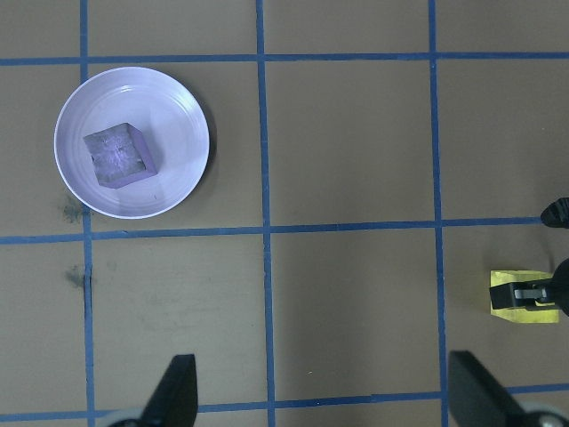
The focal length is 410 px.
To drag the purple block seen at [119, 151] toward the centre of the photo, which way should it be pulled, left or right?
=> right
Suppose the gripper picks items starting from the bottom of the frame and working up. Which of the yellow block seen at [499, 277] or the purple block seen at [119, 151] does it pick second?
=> the purple block
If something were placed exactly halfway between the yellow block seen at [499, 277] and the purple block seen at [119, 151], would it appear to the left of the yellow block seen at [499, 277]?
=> yes
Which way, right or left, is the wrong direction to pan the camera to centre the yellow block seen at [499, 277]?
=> left
